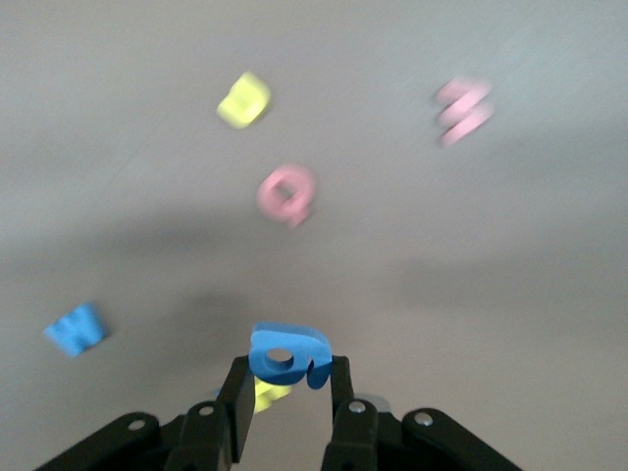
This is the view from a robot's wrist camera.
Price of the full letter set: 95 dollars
what depth is the yellow letter seen at <267, 395> at -> 29.4 centimeters
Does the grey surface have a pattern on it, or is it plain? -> Plain, with soft shadows
How far is pixel <504, 31> from me, looking through this camera? -> 23.8 centimeters
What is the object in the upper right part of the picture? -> A blurry pink zigzag-shaped piece
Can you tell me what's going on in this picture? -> A black gripper holds a blue letter-shaped piece above a plain grey surface where a few other pink, yellow and blue pieces are scattered.
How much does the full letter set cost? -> 95 dollars
